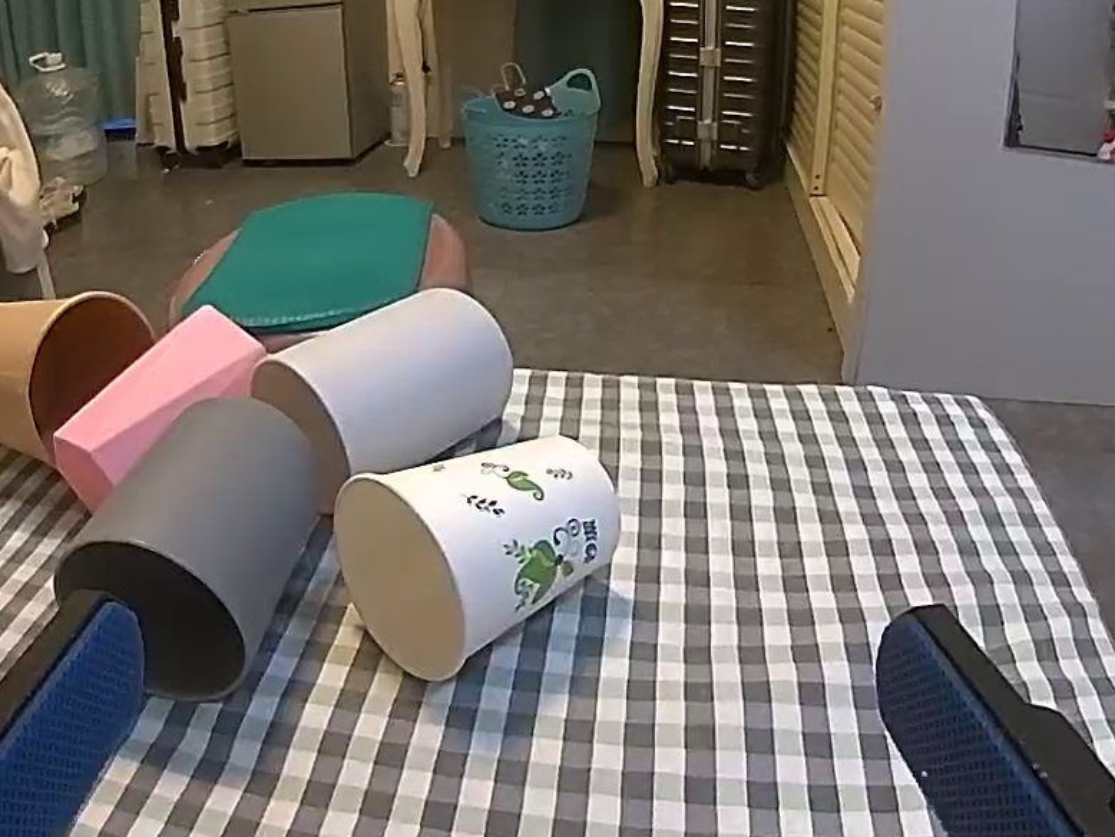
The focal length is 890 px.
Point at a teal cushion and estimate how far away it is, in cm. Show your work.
Location: (327, 260)
Edges: (211, 270), (424, 253)
Span in pixels = √((424 − 211)² + (270 − 253)²) = 214 px
Physical span ≈ 18.4 cm
Depth = focal length × physical span / span in pixels = 890 × 18.4 / 214 = 76.5 cm
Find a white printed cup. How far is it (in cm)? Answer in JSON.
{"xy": [455, 551], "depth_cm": 25.1}
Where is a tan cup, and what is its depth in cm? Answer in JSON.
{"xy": [25, 363], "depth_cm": 34.2}
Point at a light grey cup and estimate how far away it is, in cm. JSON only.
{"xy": [199, 538], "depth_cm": 25.2}
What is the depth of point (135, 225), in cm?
231.8
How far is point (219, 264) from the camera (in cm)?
73.9
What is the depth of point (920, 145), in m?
1.23
